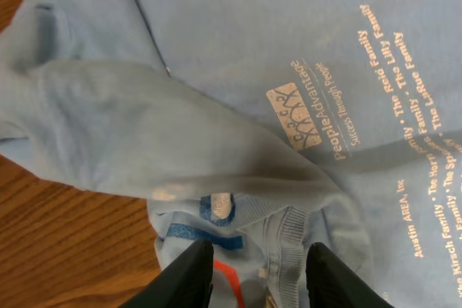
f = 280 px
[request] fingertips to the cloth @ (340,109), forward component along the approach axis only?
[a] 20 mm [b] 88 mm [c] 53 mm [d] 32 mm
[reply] [b]
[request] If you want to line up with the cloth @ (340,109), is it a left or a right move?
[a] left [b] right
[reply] [b]
